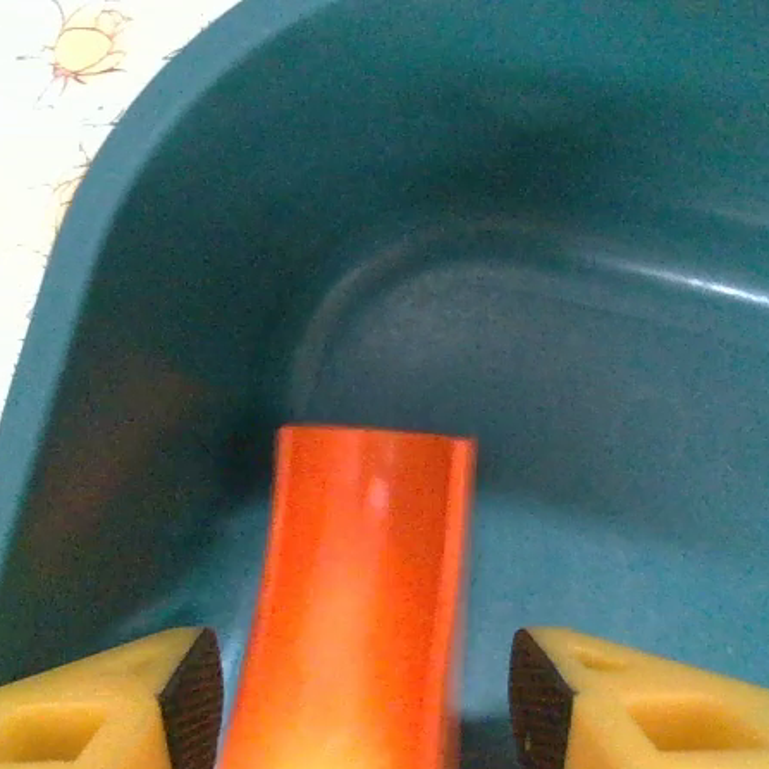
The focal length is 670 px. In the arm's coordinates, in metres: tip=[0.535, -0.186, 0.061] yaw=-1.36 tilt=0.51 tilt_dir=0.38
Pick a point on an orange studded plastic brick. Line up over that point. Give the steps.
Orange studded plastic brick: at (356, 587)
Where the gripper would land: (372, 636)
Error right in the picture ≈ -0.002 m
Error up in the picture ≈ 0.008 m
Picture right, in the arm's axes = (cos(yaw), sin(yaw)) = (cos(-1.36), sin(-1.36)) = (0.209, -0.978)
Picture up, in the arm's axes = (-sin(yaw), cos(yaw)) = (0.978, 0.209)
Move = error right * picture right + error up * picture up = -0.002 * (0.209, -0.978) + 0.008 * (0.978, 0.209) = (0.007, 0.004) m
Goal = tip + move = (0.535, -0.186) + (0.007, 0.004) = (0.542, -0.182) m
Distance to move = sqrt(0.007^2 + 0.004^2) = 0.008 m
Lined up before the move (within 0.02 m)? 0.008 < 0.02, so yes
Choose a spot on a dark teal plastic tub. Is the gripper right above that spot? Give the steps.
Dark teal plastic tub: at (143, 258)
Where the gripper would land: (372, 636)
Error right in the picture ≈ -0.022 m
Error up in the picture ≈ 0.051 m
Picture right, in the arm's axes = (cos(yaw), sin(yaw)) = (cos(-1.36), sin(-1.36)) = (0.209, -0.978)
Picture up, in the arm's axes = (-sin(yaw), cos(yaw)) = (0.978, 0.209)
Move = error right * picture right + error up * picture up = -0.022 * (0.209, -0.978) + 0.051 * (0.978, 0.209) = (0.045, 0.032) m
Goal = tip + move = (0.535, -0.186) + (0.045, 0.032) = (0.580, -0.154) m
Distance to move = sqrt(0.045^2 + 0.032^2) = 0.055 m
Lined up (within 0.02 m)? 0.055 >= 0.02, so no
